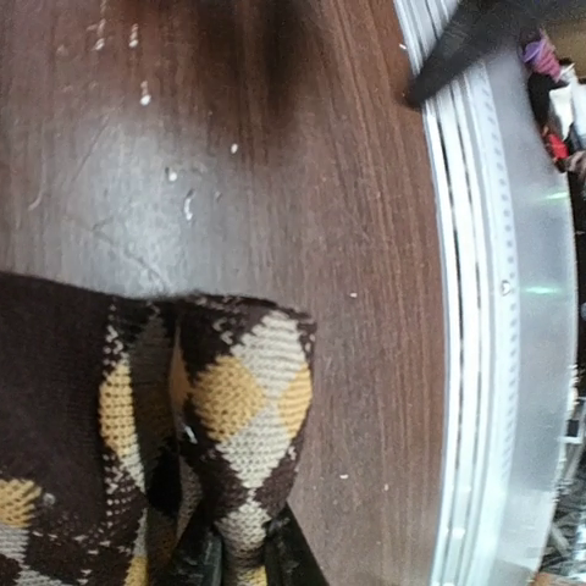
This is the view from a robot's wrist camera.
<question>What's the distance from the claw tips to the patterned fabric near (87, 415)?</question>
<answer>Around 4.6 cm.</answer>
